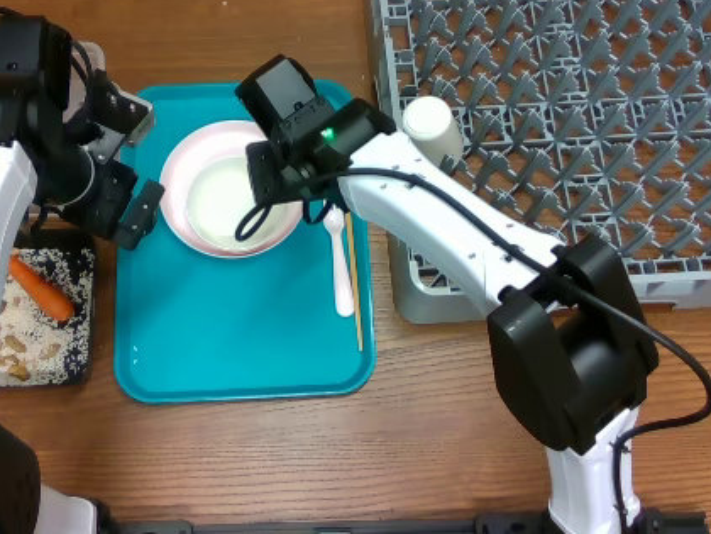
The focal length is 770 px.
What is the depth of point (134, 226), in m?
0.689
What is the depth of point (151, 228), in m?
0.754
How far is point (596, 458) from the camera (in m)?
0.550
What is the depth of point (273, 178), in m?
0.786
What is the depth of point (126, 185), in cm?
67.7
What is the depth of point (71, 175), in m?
0.627
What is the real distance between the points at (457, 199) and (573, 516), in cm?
30.7
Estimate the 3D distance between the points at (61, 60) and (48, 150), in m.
0.098
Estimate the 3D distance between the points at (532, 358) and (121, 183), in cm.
38.2
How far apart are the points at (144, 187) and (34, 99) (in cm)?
19.3
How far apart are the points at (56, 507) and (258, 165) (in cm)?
36.6
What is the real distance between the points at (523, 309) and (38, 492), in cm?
32.6
